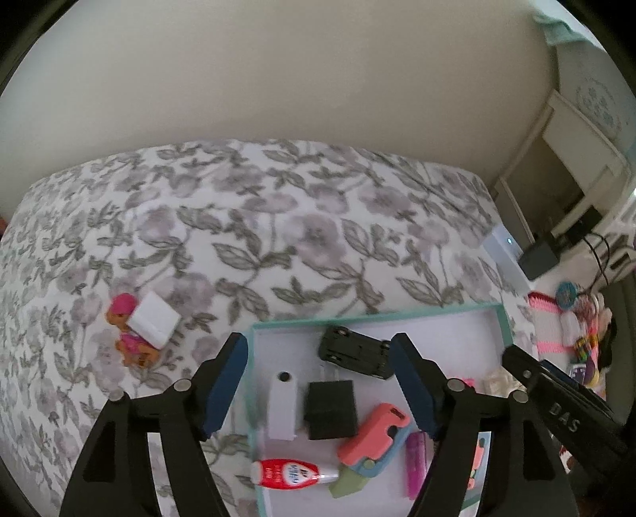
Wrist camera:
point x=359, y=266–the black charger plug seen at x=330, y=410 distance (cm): 15.7
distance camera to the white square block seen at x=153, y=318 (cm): 18.5
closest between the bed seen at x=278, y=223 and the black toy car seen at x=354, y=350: black toy car
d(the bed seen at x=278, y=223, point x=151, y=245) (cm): 16.8
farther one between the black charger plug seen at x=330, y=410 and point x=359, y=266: point x=359, y=266
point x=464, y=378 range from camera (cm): 21.9
